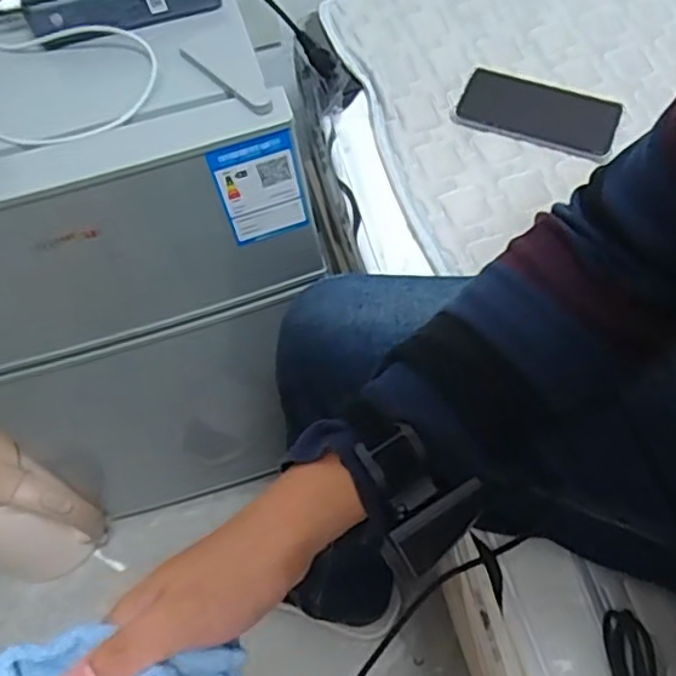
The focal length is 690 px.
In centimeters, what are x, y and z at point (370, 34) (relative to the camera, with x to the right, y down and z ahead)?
(3.8, -34.3, 78.9)

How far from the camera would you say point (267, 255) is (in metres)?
0.660

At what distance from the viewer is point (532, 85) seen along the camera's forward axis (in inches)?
28.56

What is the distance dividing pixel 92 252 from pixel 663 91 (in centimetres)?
59.2

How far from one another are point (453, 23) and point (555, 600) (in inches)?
25.07

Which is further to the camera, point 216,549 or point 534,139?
point 534,139

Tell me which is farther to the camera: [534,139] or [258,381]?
[258,381]

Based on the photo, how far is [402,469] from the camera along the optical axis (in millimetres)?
397

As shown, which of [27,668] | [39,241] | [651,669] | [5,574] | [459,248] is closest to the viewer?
[27,668]

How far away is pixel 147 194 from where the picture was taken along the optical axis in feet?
1.832

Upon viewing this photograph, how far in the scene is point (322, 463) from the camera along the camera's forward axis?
0.386 meters

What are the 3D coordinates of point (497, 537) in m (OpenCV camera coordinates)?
(0.120, 0.150, 0.509)

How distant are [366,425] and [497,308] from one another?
0.107m

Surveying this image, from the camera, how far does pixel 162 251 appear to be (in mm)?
621

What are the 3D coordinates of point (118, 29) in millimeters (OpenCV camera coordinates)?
(-180, -254, 592)

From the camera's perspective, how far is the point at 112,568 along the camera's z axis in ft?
3.503

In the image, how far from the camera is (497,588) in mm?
494

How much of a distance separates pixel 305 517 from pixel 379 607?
0.585 meters

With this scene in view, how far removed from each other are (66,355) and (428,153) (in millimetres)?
405

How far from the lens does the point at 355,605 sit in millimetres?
884

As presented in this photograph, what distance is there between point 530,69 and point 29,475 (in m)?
0.746

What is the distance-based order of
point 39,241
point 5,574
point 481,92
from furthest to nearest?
point 5,574 > point 481,92 > point 39,241

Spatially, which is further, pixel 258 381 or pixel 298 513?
pixel 258 381
